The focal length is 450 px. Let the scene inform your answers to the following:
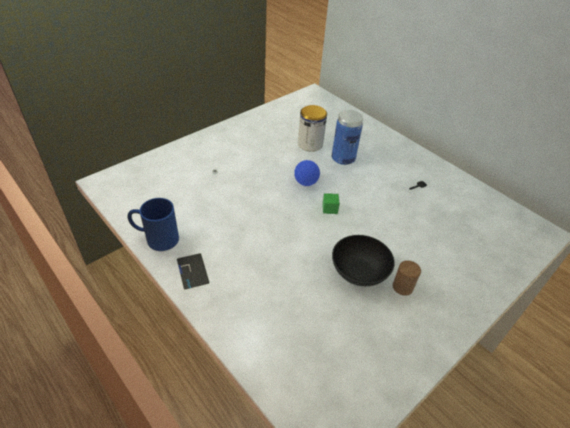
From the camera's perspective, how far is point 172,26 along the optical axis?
137.0 centimetres

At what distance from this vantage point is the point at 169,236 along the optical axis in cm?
95.5

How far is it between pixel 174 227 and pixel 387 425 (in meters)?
0.562

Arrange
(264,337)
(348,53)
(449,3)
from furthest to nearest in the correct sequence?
(348,53) → (449,3) → (264,337)

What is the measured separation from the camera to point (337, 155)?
1206 millimetres

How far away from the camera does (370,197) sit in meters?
1.137

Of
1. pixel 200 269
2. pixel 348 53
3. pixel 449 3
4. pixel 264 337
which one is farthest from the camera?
pixel 348 53

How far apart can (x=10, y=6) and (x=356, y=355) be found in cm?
111.5

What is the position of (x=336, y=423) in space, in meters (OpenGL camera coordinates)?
(0.085, -0.345, -0.737)

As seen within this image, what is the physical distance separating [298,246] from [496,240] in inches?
18.53

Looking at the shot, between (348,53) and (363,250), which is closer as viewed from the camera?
(363,250)

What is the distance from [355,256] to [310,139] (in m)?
0.392

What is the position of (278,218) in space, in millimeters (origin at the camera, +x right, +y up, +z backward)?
(-14, -11, -1066)

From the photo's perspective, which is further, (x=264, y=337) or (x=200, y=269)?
(x=200, y=269)

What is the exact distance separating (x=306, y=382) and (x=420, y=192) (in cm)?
60.3

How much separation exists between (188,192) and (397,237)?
51.9cm

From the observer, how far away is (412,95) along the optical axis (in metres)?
1.294

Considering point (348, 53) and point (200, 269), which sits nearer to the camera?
point (200, 269)

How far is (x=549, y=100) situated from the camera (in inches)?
39.93

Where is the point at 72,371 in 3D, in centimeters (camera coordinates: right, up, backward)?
(-66.4, -49.0, -139.4)

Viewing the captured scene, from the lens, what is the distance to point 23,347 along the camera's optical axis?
1440mm

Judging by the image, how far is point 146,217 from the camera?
96.8cm

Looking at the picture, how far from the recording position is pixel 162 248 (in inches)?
38.21
